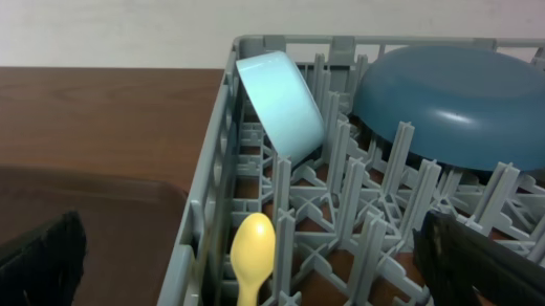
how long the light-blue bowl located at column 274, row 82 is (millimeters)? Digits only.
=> 99
